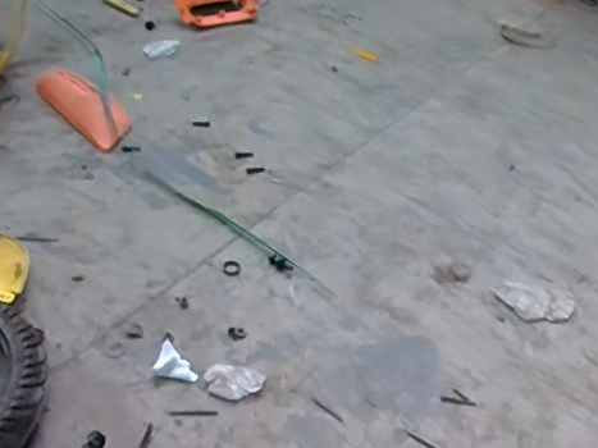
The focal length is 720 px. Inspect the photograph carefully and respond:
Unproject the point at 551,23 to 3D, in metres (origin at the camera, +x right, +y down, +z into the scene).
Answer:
(0.649, -0.516, 1.894)

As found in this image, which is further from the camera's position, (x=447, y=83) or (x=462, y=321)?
(x=447, y=83)

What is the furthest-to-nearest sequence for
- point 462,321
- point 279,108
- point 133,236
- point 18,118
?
point 279,108
point 18,118
point 133,236
point 462,321

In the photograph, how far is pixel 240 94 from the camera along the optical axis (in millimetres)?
1556

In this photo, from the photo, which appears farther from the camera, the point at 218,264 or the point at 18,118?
the point at 18,118

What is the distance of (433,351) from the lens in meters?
1.068

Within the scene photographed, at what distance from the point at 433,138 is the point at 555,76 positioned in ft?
1.483

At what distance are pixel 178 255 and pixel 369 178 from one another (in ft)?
1.379

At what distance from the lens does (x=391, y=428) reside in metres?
0.967

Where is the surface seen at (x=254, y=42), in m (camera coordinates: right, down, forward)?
(-0.109, -0.441, 1.757)

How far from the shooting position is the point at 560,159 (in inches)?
58.10

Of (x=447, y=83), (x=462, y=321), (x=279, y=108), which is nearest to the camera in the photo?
(x=462, y=321)

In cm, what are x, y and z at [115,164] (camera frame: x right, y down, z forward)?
(-34.7, -11.3, 135.6)

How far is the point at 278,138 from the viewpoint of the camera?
1.453 m

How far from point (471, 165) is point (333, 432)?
673 millimetres

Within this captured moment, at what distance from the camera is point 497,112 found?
63.27 inches

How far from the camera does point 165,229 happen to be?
1.241m

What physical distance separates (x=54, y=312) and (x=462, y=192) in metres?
0.759

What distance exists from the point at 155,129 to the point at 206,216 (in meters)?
0.273

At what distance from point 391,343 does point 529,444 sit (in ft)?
0.761

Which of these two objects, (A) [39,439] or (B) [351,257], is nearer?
(A) [39,439]

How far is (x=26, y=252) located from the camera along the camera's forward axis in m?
1.103

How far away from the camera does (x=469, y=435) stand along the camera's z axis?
0.965 meters
